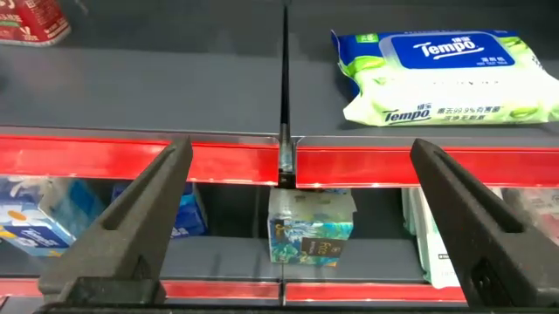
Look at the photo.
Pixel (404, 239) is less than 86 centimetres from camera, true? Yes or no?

yes

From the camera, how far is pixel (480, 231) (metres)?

0.081

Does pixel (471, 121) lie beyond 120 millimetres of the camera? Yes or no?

yes

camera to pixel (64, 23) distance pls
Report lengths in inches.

14.3

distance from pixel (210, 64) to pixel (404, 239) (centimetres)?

55.7

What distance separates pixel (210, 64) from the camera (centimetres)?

33.2

